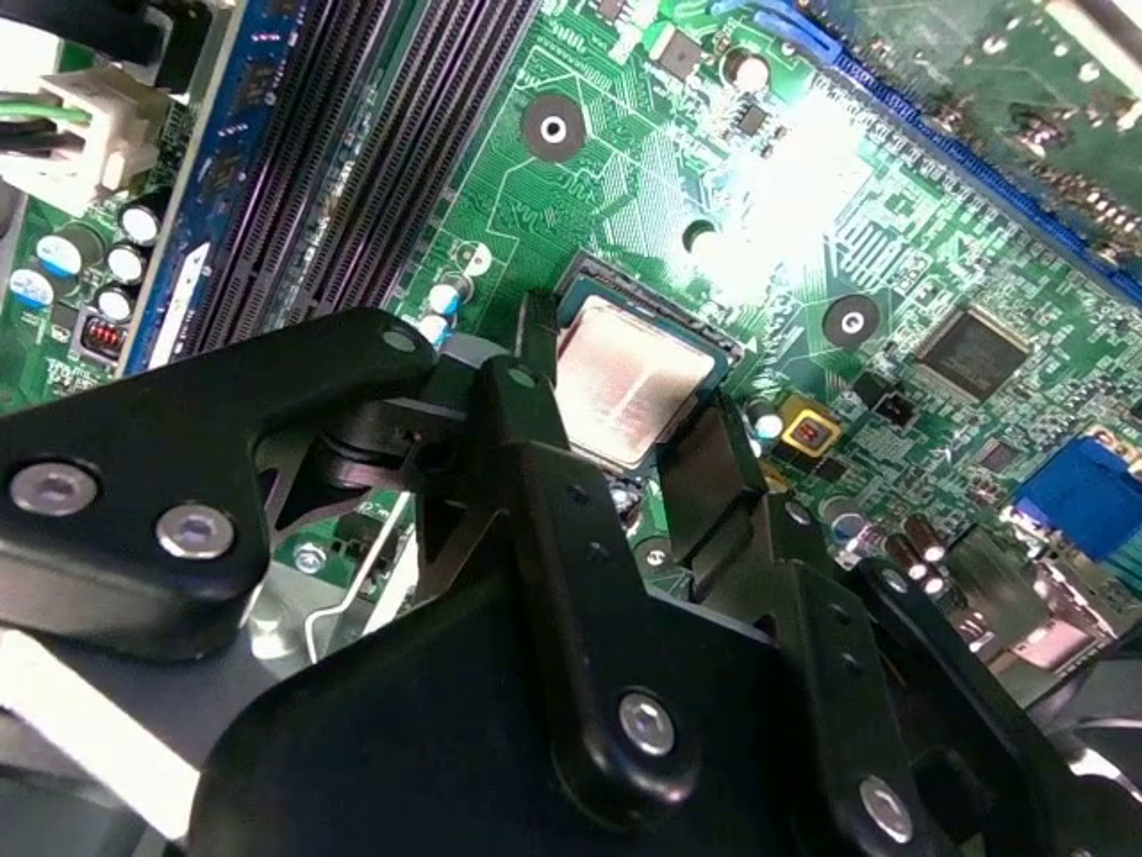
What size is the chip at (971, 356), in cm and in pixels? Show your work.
Physical size ≈ 1.6 cm
Opposite edges: (950, 384), (996, 326)
Size in pixels = sqrt((996 - 950)^2 + (384 - 326)^2) = 74 px
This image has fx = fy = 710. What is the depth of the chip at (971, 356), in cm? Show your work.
Depth = focal length * physical size / size in pixels = 710 * 1.6 / 74 = 15.4 cm
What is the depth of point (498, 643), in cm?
7.1
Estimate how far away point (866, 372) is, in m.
0.16
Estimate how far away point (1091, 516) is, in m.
0.16
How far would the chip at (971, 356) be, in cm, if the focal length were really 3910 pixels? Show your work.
Depth = focal length * physical size / size in pixels = 3910 * 1.6 / 74 = 84.5 cm
